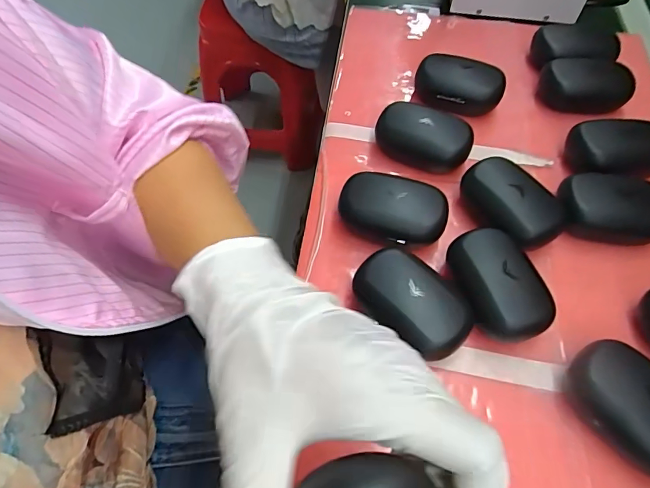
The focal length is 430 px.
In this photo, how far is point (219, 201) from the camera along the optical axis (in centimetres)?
25.1

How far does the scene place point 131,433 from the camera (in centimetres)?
24.7

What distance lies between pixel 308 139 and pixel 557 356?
60.80 inches

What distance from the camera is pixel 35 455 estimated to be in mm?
167

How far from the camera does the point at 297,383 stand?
0.506 ft

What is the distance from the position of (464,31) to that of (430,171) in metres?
0.260

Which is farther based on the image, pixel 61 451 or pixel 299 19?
pixel 299 19

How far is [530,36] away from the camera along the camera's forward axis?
1.679 ft

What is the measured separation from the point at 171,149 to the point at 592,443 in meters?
0.325

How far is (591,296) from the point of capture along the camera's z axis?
33.1cm

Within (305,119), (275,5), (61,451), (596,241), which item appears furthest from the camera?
(305,119)

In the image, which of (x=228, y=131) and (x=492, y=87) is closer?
(x=228, y=131)

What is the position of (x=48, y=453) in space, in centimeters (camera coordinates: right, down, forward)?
(-10.9, 8.2, 16.9)

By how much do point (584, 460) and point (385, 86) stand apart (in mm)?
375

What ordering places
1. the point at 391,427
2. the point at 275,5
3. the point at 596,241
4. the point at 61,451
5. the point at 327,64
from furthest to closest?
1. the point at 327,64
2. the point at 275,5
3. the point at 596,241
4. the point at 61,451
5. the point at 391,427

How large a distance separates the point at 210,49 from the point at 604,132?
1053 millimetres

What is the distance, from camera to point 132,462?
0.246 metres

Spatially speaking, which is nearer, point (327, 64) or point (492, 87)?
point (492, 87)

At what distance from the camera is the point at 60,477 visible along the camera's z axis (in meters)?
0.177

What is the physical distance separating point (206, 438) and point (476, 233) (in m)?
0.262

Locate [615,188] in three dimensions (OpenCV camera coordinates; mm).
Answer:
(241, -46, 357)

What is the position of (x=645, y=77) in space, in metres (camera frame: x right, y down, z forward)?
(0.416, -0.216, 0.557)

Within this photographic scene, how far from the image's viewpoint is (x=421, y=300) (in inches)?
11.55
